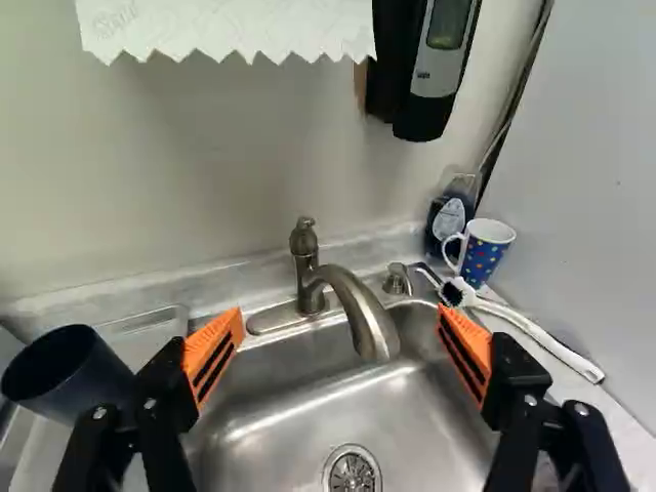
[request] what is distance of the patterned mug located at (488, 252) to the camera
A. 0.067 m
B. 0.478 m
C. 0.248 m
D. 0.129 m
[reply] B.
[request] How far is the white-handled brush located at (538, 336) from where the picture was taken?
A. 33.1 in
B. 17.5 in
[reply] B.
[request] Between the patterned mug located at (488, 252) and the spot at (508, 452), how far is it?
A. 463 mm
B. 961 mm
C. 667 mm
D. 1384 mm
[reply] A.
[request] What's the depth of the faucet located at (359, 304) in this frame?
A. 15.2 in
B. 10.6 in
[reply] B.
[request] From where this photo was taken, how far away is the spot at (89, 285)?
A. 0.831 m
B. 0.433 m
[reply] B.
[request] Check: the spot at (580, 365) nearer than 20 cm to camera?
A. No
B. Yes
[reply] A.
